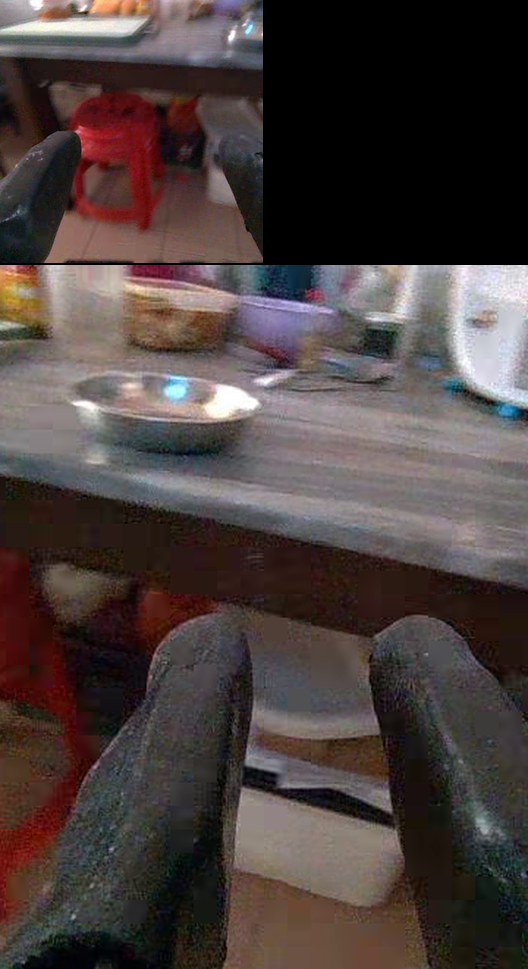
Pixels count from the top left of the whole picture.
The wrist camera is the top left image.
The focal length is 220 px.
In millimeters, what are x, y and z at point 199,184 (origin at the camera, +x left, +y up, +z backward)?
(-303, -235, -982)

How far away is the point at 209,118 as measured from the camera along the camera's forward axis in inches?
36.19

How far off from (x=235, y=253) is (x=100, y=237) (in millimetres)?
481

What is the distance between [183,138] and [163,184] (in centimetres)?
22.8

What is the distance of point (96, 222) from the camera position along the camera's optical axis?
0.881 meters

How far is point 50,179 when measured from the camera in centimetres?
6.8

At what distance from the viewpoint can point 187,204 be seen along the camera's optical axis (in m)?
0.905

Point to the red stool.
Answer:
(116, 155)

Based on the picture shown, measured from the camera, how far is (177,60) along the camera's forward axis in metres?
0.406

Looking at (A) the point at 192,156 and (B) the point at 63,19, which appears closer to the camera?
(B) the point at 63,19

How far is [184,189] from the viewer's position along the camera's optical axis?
3.147 feet

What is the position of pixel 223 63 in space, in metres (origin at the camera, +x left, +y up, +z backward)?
(-0.165, 0.121, -0.393)

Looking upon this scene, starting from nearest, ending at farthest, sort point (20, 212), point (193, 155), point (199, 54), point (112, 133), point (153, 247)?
1. point (20, 212)
2. point (199, 54)
3. point (112, 133)
4. point (153, 247)
5. point (193, 155)

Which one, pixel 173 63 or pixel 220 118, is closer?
pixel 173 63

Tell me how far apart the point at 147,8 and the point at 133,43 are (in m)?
0.267

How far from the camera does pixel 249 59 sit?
385 millimetres

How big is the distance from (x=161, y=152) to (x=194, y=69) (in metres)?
0.690

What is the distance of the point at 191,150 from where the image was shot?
102.5 centimetres
